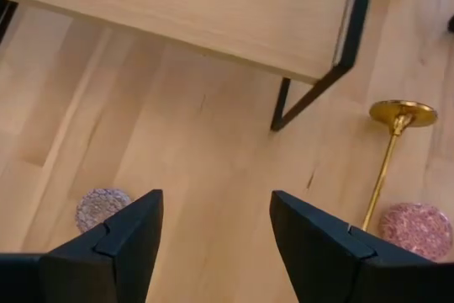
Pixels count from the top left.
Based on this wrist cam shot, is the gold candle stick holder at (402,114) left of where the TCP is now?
No
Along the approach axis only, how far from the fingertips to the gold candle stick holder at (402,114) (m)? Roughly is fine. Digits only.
0.21
